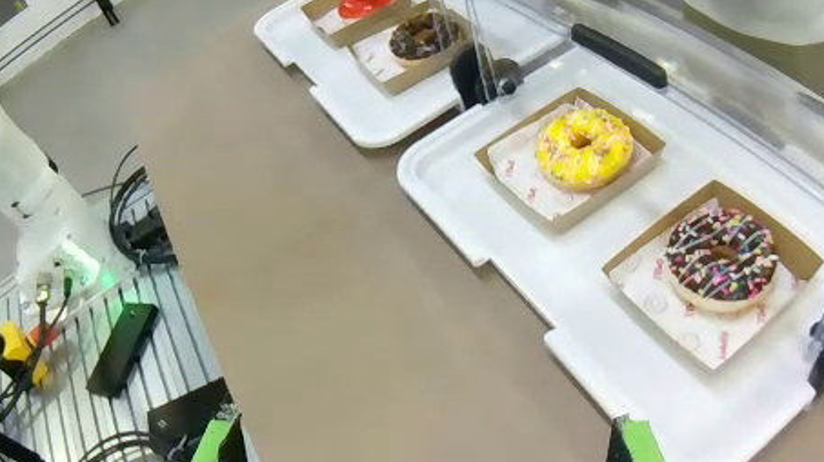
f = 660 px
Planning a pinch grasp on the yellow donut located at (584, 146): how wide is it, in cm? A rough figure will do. Approximately 9 centimetres.
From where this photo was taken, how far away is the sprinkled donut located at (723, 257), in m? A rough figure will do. Approximately 0.49 metres.
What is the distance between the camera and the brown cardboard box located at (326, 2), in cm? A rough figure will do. Approximately 99 centimetres.
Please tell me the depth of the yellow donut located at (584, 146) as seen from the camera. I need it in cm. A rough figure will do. Approximately 64 centimetres.
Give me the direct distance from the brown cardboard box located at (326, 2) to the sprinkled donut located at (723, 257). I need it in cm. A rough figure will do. Approximately 74 centimetres.
